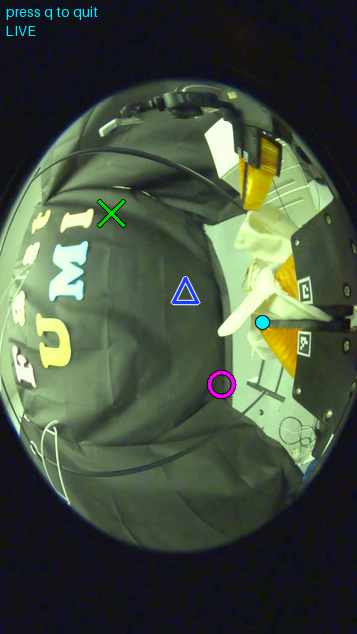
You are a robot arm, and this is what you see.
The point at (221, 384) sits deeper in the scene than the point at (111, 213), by 382 millimetres.
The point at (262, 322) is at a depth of 123 millimetres.
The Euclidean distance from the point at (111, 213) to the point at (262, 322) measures 1201 millimetres.
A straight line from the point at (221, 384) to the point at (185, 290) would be 845 millimetres long.
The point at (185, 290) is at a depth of 1067 millimetres.
